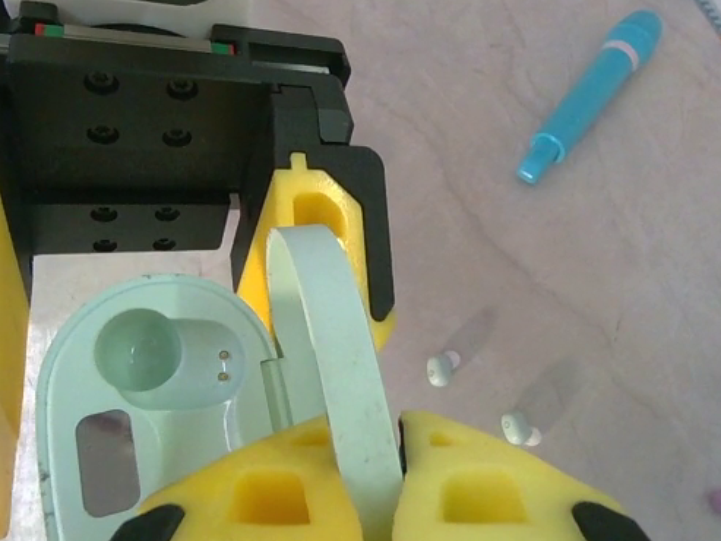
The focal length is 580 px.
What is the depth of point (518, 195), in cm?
47.6
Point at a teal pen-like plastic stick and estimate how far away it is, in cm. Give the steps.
Pixel: (629, 44)
Edge pixels: (575, 85), (603, 109)
Apparent size = sqrt((603 - 575)**2 + (109 - 85)**2) = 37 px
True size ~ 3.2 cm
Distance = focal length * true size / apparent size = 580 * 3.2 / 37 = 50.2 cm
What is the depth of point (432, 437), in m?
0.08
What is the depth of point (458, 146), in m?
0.49
